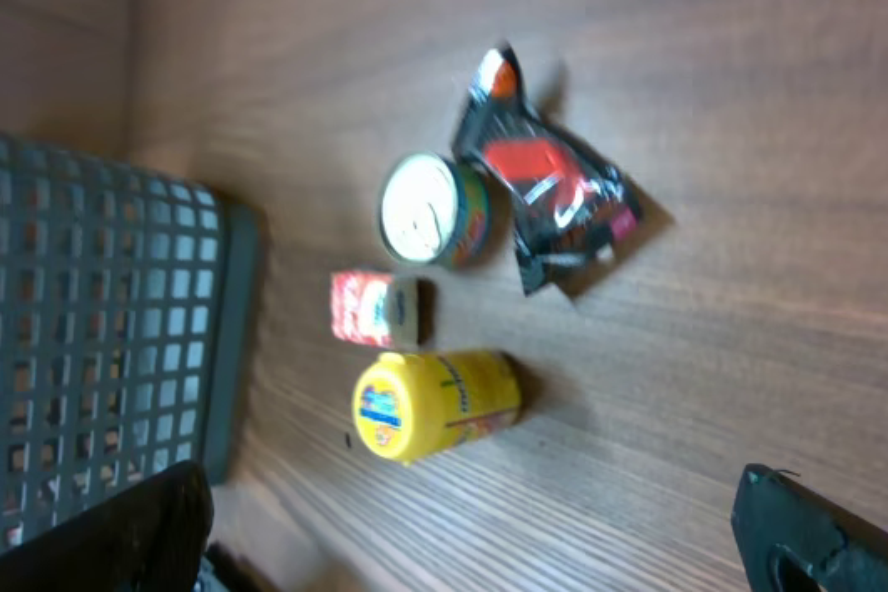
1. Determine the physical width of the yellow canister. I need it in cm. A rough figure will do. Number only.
5
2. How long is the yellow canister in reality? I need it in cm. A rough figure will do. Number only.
10
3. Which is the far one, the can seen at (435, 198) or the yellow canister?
can
